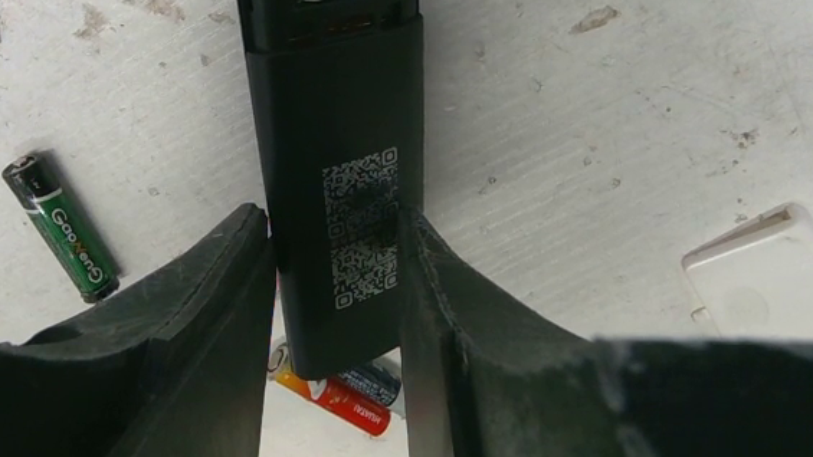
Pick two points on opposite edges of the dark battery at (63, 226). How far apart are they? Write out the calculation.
Physical size ≈ 1.1 cm
Edges: (44, 239), (82, 214)
Size in the image = √((82 - 44)² + (239 - 214)²) = 45 px
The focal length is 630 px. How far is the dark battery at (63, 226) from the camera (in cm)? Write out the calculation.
Depth = focal length × physical size / size in the image = 630 × 1.1 / 45 = 15.4 cm
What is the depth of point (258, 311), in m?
0.111
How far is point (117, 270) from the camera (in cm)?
17.3
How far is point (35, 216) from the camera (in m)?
0.153
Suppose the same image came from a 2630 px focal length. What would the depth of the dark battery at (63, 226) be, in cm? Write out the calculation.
Depth = focal length × physical size / size in the image = 2630 × 1.1 / 45 = 64.3 cm
